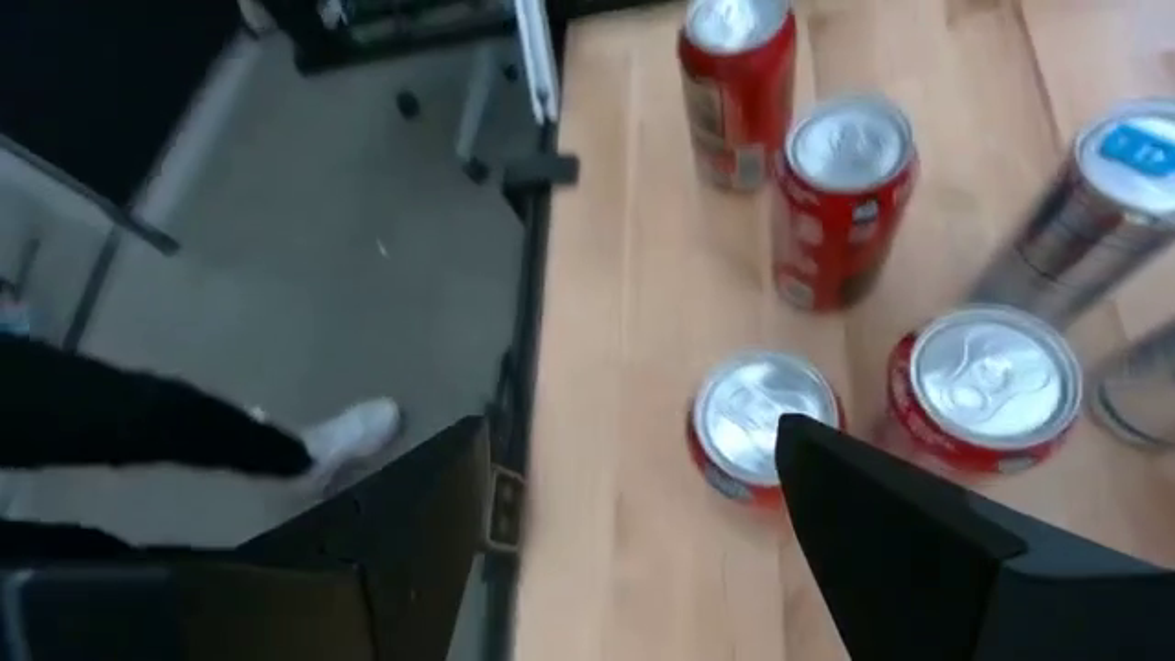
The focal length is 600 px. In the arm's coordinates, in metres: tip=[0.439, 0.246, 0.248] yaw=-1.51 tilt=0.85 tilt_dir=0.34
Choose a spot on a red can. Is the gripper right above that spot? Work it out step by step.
Red can: pixel (984, 369)
Going straight down, the gripper lands at: (735, 556)
Error right in the picture ≈ 0.103 m
Error up in the picture ≈ 0.052 m
Picture right, in the arm's axes = (cos(yaw), sin(yaw)) = (cos(-1.51), sin(-1.51)) = (0.061, -0.998)
Picture up, in the arm's axes = (-sin(yaw), cos(yaw)) = (0.998, 0.061)
Move = error right × picture right + error up × picture up = 0.103 × (0.061, -0.998) + 0.052 × (0.998, 0.061) = (0.058, -0.100) m
Target = tip + move = (0.439, 0.246) + (0.058, -0.100) = (0.497, 0.146) m
Distance to move = √(0.058² + (-0.100)²) = 0.116 m
Lined up (within 0.02 m)? 0.116 ≥ 0.02, so no
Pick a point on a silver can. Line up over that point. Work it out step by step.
Silver can: pixel (1098, 228)
Going straight down, the gripper lands at: (735, 556)
Error right in the picture ≈ 0.158 m
Error up in the picture ≈ 0.106 m
Picture right, in the arm's axes = (cos(yaw), sin(yaw)) = (cos(-1.51), sin(-1.51)) = (0.061, -0.998)
Picture up, in the arm's axes = (-sin(yaw), cos(yaw)) = (0.998, 0.061)
Move = error right × picture right + error up × picture up = 0.158 × (0.061, -0.998) + 0.106 × (0.998, 0.061) = (0.115, -0.151) m
Target = tip + move = (0.439, 0.246) + (0.115, -0.151) = (0.554, 0.095) m
Distance to move = √(0.115² + (-0.151)²) = 0.190 m
Already lined up (within 0.02 m)? 0.190 ≥ 0.02, so no
